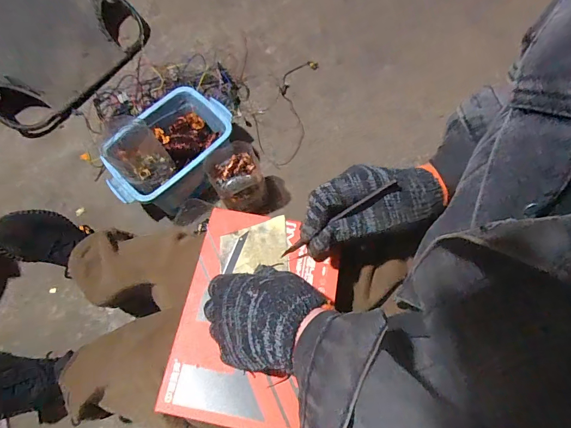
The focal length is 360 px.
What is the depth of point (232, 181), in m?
0.763
